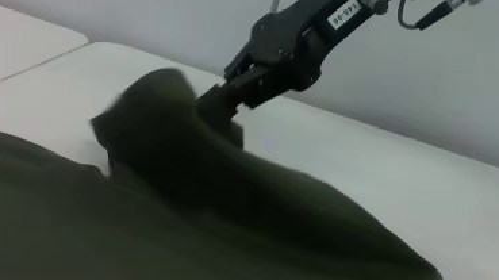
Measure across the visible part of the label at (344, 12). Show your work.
Physical span ~ 2.2 cm
Endpoints: (331, 23), (358, 2)
Span in pixels = sqrt((358 - 331)**2 + (23 - 2)**2) = 34 px
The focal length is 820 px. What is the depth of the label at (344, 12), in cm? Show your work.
Depth = focal length * physical span / span in pixels = 820 * 2.2 / 34 = 53.1 cm
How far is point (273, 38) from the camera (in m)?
0.54
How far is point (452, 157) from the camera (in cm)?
80.9
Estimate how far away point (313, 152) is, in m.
0.73
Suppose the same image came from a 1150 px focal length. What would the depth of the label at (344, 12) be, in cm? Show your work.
Depth = focal length * physical span / span in pixels = 1150 * 2.2 / 34 = 74.4 cm
